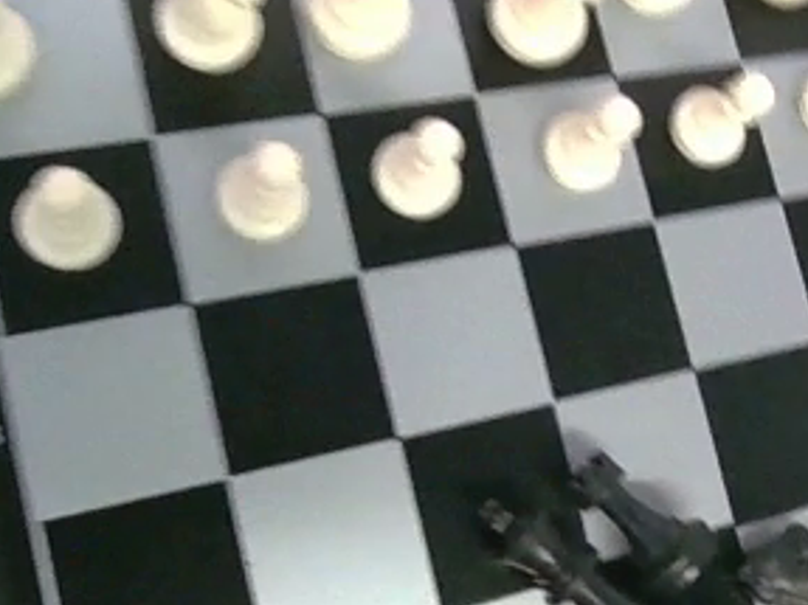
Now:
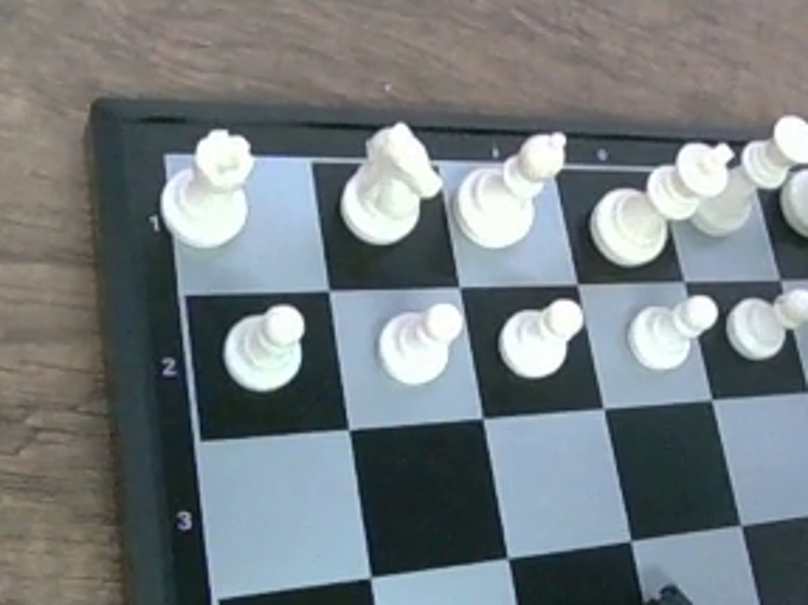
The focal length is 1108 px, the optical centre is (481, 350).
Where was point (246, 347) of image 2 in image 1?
[36, 220]
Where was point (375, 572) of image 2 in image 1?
[233, 470]
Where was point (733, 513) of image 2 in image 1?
[682, 356]
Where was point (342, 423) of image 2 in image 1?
[179, 297]
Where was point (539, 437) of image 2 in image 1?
[431, 289]
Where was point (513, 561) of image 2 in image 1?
[406, 440]
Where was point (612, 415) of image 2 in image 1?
[525, 252]
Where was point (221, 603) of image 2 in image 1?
[46, 525]
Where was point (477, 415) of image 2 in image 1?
[351, 269]
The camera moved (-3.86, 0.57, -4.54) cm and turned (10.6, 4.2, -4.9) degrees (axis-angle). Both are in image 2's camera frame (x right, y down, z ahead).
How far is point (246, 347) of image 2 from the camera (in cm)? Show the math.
Same point in image 1: (36, 220)
Lens distortion: small
Corrected for the turn = (36, 220) rotated by (-10.6, -4.2, 4.9) degrees = (-53, 383)
Parallax in x = -53 - 246 = -299 px
Pixels from centre = -53 - 481 = -534 px
Depth = (focal length · move right - pixels from centre · move ahead) / parallax = (1108 · (-3.86) - (-534) · (-4.54)) / (-299) = (-4276.88 - 2424.36) / (-299) = -6701.24 / (-299) = 22.4 cm
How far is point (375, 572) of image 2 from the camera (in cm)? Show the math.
Same point in image 1: (233, 470)
Lens distortion: small
Corrected for the turn = (233, 470) rotated by (-10.6, -4.2, 4.9) degrees = (116, 662)
Parallax in x = 116 - 375 = -259 px
Pixels from centre = 116 - 481 = -365 px
Depth = (focal length · move right - pixels from centre · move ahead) / parallax = (1108 · (-3.86) - (-365) · (-4.54)) / (-259) = (-4276.88 - 1657.1) / (-259) = -5933.98 / (-259) = 22.9 cm
